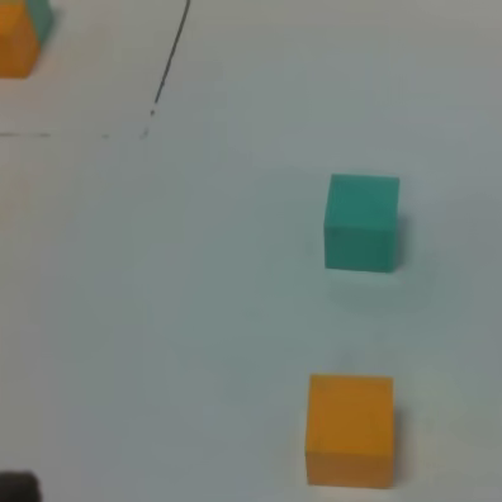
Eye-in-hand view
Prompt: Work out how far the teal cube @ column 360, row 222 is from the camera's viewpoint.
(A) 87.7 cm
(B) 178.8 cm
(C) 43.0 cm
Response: C

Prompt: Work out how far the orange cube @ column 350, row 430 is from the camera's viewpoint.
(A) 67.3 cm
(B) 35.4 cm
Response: B

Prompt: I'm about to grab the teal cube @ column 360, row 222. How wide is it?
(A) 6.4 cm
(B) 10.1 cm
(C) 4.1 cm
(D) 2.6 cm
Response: C

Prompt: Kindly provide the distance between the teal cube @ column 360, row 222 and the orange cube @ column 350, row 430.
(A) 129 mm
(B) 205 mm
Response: A

